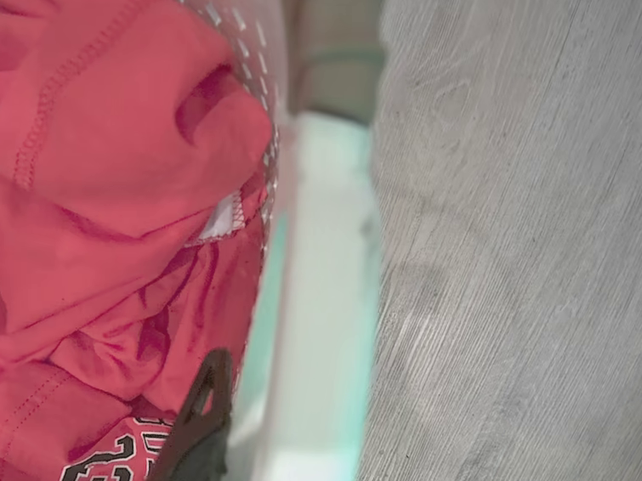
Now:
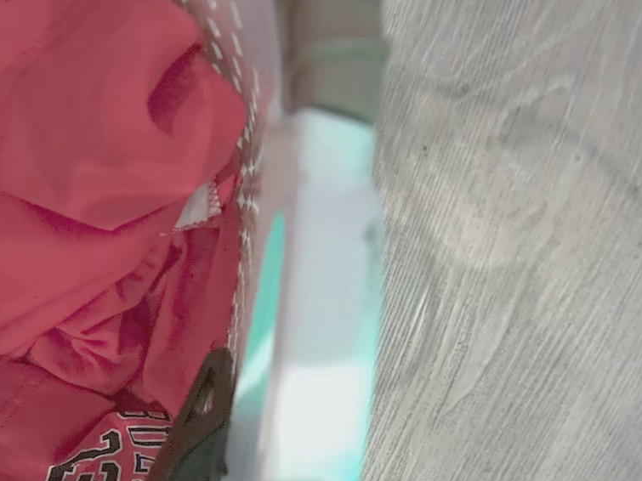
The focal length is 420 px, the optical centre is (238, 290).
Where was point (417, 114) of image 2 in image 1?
[395, 93]
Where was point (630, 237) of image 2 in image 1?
[502, 159]
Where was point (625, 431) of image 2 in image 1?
[508, 267]
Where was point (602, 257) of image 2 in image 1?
[488, 169]
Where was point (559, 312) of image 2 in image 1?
[468, 197]
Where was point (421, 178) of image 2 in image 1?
[397, 124]
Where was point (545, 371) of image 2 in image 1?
[462, 231]
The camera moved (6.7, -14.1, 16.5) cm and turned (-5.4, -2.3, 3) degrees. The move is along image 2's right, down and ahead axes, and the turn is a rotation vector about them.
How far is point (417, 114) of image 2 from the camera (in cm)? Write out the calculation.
In image 1: (395, 93)
Lens distortion: small
With the camera's turn undone = (395, 93) rotated by (5.4, 2.3, -3) degrees = (411, 29)
Parallax in y = 29 - 114 = -85 px
Pixels from centre = 29 - 290 = -261 px
Depth = (focal length * move down - pixels from centre * move ahead) / parallax = (420 * (-14.1) - (-261) * 16.5) / (-85) = (-5922 - (-4306.5)) / (-85) = -1615.5 / (-85) = 19.0 cm
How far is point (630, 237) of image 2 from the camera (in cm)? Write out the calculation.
In image 1: (502, 159)
Lens distortion: too large to triangulate
Depth by eye: about 18.3 cm
